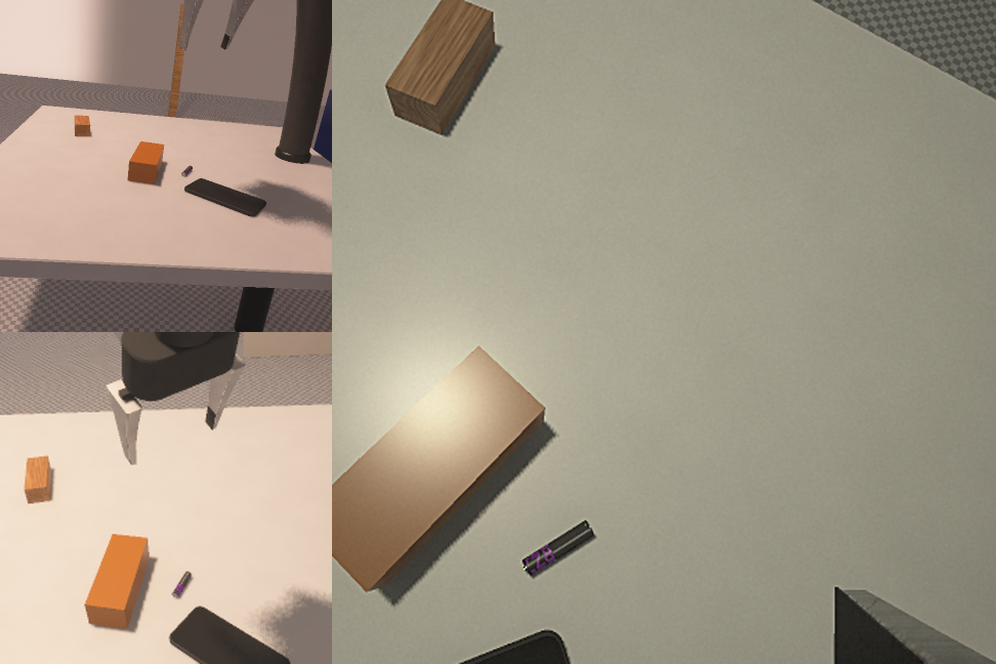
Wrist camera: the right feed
Sideways move to line up with the battery, please. Measure in cm.
Left: 0.6 cm.
Give the distance from the end effector fingertips to the block at pixel (422, 470). Measure in cm.
~23.0 cm.
How much more must the gripper move forward for its fingers to be level with the battery? Measure in cm.
~23.7 cm.
